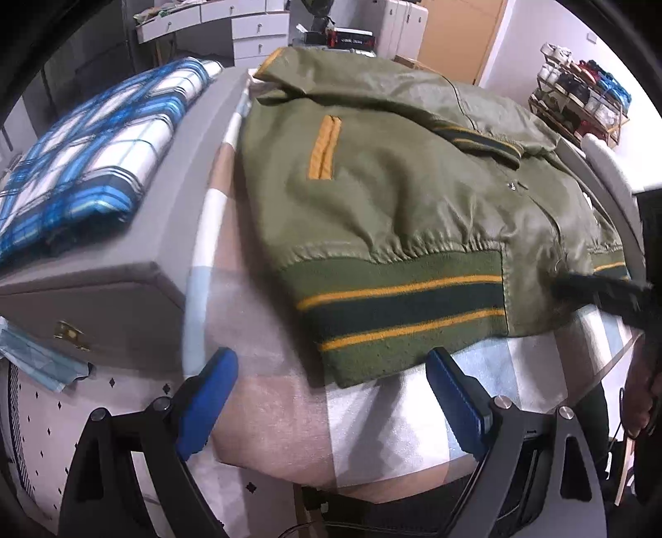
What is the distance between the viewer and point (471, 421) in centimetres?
6.5

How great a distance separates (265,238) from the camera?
13.2 centimetres

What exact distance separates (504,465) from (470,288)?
0.111m

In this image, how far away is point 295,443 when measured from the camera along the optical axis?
107mm

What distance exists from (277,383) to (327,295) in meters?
0.051

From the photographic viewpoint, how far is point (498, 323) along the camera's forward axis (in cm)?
13.7

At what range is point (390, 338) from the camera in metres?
0.118

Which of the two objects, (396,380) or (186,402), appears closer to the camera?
(186,402)

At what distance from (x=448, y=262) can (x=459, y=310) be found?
0.093 feet

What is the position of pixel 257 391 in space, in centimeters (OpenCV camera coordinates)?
(-3.7, 5.5, 11.7)

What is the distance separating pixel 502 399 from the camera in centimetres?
6.6

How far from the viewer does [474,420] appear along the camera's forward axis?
0.208ft

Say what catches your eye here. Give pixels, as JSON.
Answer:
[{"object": "folded blue plaid cloth", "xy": [83, 153]}, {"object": "grey case", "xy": [124, 286]}, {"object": "jacket", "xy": [397, 207]}]

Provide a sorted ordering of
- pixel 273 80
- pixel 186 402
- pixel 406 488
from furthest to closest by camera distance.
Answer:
pixel 273 80, pixel 406 488, pixel 186 402

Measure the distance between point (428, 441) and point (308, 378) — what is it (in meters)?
0.075

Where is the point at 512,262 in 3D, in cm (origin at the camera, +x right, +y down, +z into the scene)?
(12.4, -1.3, 14.2)

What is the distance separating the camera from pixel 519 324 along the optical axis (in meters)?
0.141

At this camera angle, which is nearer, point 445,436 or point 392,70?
point 445,436
